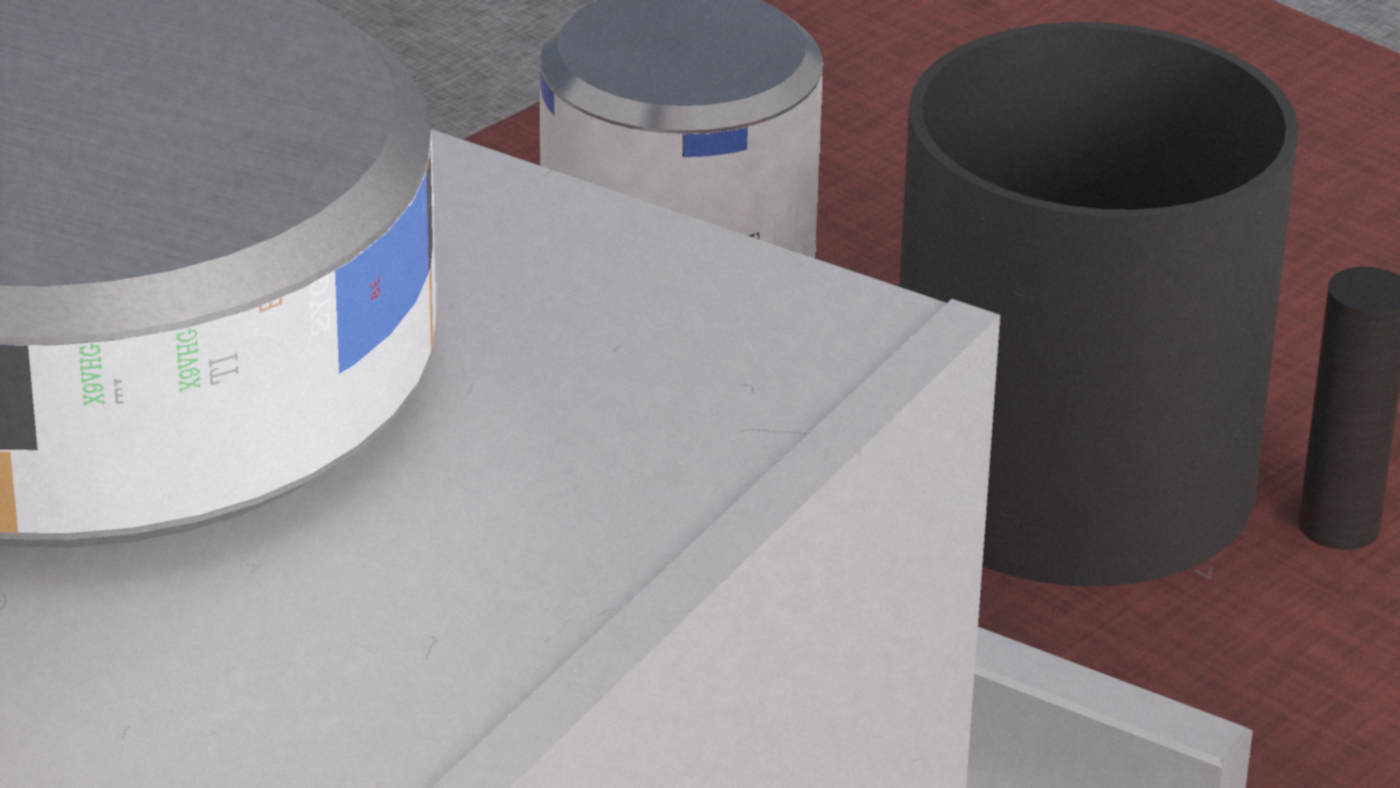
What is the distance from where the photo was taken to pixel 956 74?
0.960m

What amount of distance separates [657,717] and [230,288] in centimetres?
6.7

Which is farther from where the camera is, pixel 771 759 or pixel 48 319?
pixel 771 759

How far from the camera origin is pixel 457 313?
49.1 centimetres

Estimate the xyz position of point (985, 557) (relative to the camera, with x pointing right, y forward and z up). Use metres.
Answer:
(0.069, 0.960, -0.040)

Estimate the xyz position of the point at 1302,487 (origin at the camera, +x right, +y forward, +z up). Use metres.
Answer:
(0.148, 0.974, -0.023)

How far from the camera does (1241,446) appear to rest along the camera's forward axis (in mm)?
955

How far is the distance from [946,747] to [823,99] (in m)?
0.641

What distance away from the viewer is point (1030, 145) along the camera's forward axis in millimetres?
987

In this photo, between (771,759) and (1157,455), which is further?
(1157,455)

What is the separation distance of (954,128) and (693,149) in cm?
9.3

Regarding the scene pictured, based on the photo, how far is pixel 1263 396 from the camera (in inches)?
37.76

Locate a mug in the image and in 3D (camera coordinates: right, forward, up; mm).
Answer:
(1108, 292), at (94, 909, 23)

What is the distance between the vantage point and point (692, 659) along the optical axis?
1.457 feet

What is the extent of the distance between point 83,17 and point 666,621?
0.108 metres

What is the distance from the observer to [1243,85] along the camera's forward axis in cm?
95.7

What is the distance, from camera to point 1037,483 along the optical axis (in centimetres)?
94.1

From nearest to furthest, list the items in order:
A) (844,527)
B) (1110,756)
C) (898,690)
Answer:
1. (844,527)
2. (898,690)
3. (1110,756)
